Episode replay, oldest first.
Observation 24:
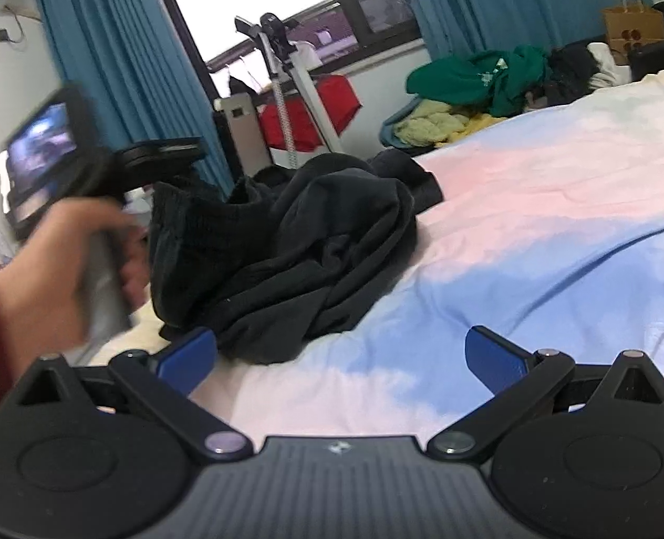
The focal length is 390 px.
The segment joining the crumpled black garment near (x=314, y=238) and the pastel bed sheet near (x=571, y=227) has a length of twenty-five centimetres.
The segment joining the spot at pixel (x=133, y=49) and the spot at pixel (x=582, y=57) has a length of two hundred eleven centimetres.
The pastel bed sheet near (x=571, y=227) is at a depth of thirty centimetres.
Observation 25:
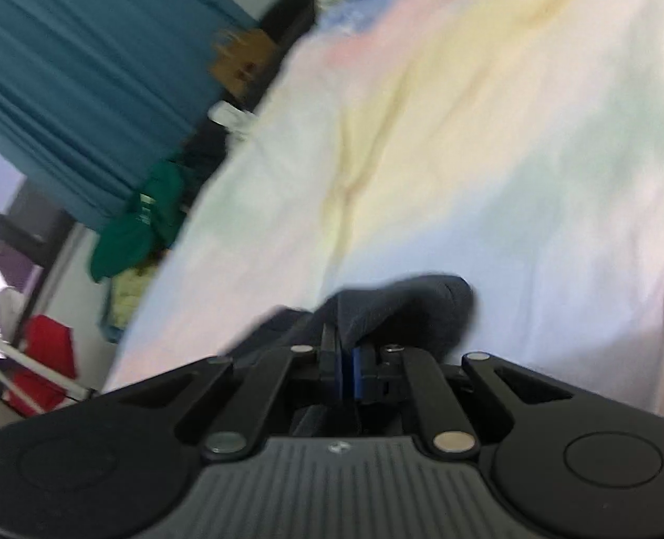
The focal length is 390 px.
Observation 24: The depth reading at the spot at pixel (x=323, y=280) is thirty-seven centimetres.
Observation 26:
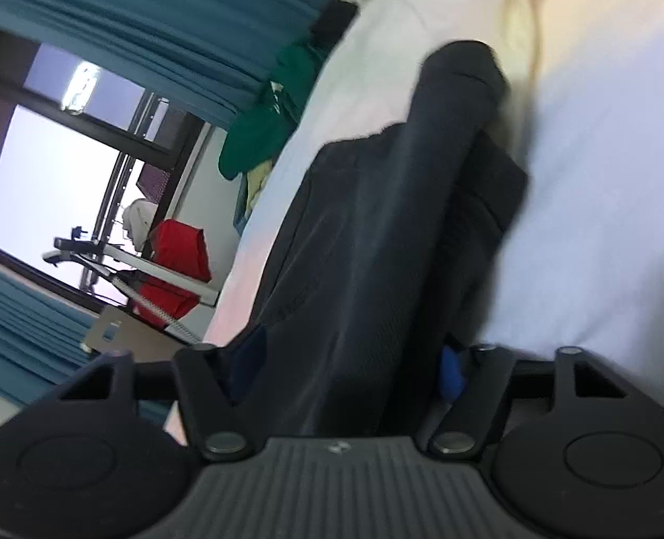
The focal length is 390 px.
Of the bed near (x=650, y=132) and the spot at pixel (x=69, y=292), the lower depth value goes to the bed near (x=650, y=132).
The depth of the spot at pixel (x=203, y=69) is one hundred thirty-five centimetres.
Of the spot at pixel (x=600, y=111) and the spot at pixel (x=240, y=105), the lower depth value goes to the spot at pixel (x=600, y=111).
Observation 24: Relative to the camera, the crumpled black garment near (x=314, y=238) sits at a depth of thirty-eight centimetres.
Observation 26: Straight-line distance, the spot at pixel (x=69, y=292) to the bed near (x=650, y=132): two hundred thirty centimetres.
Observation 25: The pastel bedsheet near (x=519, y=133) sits twenty-two centimetres from the camera.
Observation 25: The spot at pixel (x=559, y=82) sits twenty-one centimetres from the camera.
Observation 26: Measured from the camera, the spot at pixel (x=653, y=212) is eight centimetres away.
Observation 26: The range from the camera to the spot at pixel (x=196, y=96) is one hundred thirty-seven centimetres.
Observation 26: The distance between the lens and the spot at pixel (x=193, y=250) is one hundred thirty-six centimetres.
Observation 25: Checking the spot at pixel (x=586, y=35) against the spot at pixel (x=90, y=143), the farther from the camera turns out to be the spot at pixel (x=90, y=143).
